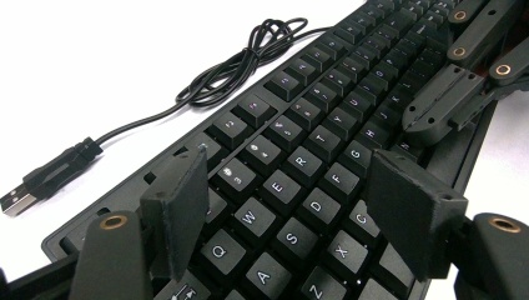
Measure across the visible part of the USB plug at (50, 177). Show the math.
Real size ≈ 1.2 cm
Edge pixels: (43, 167), (57, 188)
Size in pixels = sqrt((57 - 43)^2 + (188 - 167)^2) = 25 px
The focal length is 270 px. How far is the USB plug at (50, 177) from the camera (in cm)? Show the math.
Distance from the camera = focal length * real size / size in pixels = 270 * 1.2 / 25 = 13.0 cm
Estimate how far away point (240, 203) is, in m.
0.121
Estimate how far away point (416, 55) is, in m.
0.206
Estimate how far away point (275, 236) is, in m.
0.111
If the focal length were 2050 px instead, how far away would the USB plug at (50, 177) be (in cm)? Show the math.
Distance from the camera = focal length * real size / size in pixels = 2050 * 1.2 / 25 = 98.4 cm
